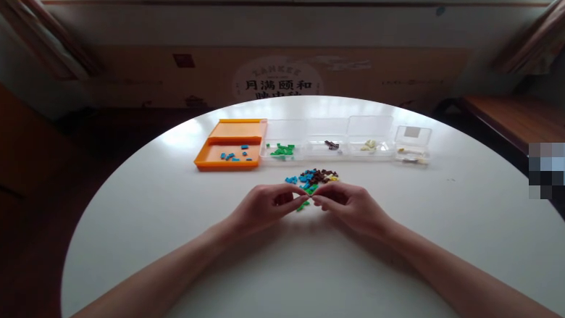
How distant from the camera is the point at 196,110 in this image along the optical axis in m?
1.558

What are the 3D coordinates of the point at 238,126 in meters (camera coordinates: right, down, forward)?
(-0.108, -0.109, 0.565)

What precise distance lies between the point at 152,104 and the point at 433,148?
1593mm

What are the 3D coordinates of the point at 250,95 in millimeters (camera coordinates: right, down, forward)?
(-199, -519, 1361)

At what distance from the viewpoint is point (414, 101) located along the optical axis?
1343mm

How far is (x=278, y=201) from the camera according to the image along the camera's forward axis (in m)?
0.382

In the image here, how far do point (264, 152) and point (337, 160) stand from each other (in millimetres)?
157

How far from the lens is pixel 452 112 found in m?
1.186

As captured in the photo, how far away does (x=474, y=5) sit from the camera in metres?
0.863

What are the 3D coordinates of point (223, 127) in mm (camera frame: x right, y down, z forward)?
(-147, -108, 570)

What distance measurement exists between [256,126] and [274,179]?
0.200 meters

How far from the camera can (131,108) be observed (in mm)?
1484

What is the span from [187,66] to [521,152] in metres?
1.637

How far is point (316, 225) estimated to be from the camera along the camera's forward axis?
37.5 cm

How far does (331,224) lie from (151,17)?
1366 mm

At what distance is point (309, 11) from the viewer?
3.137 ft

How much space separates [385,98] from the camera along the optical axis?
1.339 m
